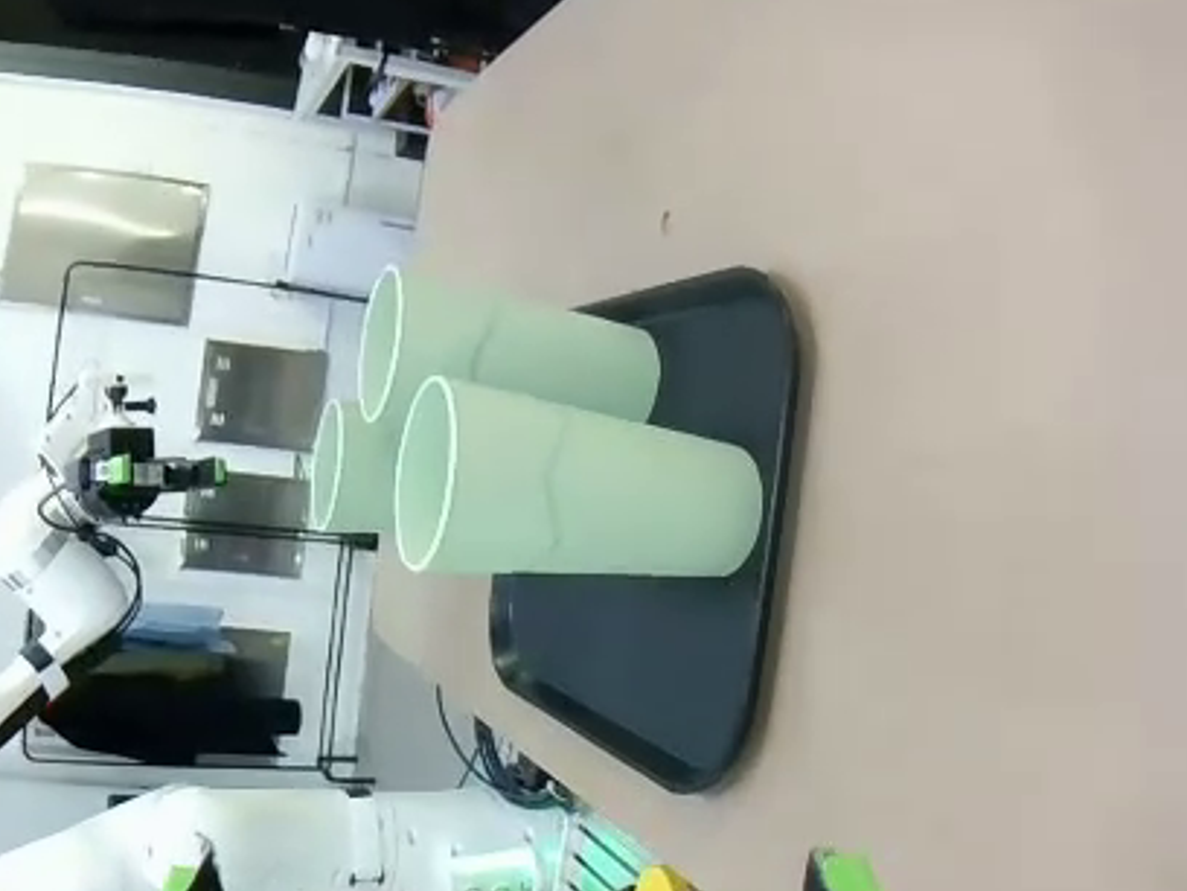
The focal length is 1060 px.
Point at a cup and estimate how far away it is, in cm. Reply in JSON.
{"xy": [510, 481], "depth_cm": 43.2}
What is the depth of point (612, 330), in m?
0.582
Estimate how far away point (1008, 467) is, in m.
0.349
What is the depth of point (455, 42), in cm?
229.8
